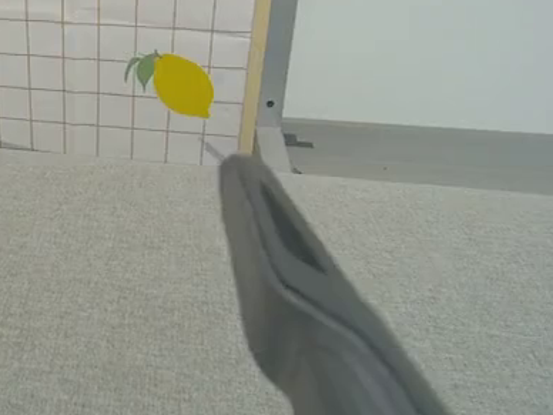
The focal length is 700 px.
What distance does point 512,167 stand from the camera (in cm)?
124.6

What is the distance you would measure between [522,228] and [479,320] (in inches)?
3.97

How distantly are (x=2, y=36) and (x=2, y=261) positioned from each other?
64.3 cm

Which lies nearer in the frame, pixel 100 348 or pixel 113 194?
pixel 100 348

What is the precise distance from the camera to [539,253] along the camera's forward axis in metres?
0.427

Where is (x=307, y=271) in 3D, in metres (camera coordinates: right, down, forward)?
(0.003, 0.008, 0.092)

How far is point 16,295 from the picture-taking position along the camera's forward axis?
31.8 cm

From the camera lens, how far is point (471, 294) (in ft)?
1.247

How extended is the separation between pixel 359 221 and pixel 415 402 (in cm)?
35.0

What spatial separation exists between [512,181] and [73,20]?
29.30 inches

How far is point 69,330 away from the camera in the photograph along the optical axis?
0.306 meters

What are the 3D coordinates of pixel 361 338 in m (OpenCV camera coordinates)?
(0.008, 0.014, 0.084)

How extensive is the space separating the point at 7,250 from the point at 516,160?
1022mm

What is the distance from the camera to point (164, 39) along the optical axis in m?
0.901

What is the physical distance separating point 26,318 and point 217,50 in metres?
0.659

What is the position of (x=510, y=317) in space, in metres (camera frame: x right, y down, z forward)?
(0.100, 0.047, 0.372)

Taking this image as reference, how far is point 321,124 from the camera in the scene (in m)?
1.185

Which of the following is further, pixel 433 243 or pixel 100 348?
pixel 433 243

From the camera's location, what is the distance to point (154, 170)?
1.449ft

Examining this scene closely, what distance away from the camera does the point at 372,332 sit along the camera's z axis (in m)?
0.085
